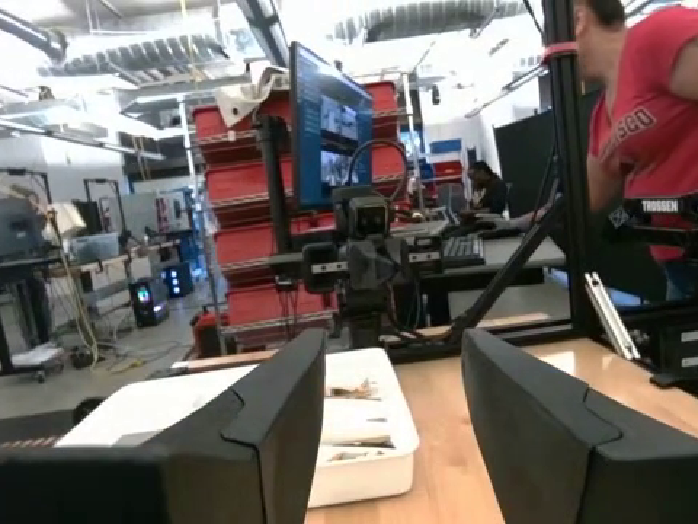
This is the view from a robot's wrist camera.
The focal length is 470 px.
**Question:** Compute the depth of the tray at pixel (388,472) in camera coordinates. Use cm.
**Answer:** 41.0

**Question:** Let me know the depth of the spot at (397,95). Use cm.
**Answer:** 263.8

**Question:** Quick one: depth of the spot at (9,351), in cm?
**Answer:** 391.9

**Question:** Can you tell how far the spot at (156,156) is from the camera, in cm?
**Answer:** 551.8

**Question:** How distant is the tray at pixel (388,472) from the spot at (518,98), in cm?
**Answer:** 547.1

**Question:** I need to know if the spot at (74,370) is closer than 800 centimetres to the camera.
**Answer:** Yes

